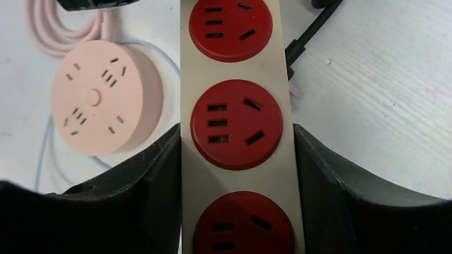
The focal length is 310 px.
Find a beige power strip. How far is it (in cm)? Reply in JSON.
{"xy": [207, 183], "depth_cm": 11.8}
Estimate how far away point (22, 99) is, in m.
0.327
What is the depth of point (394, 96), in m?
0.219
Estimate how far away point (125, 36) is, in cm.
28.9
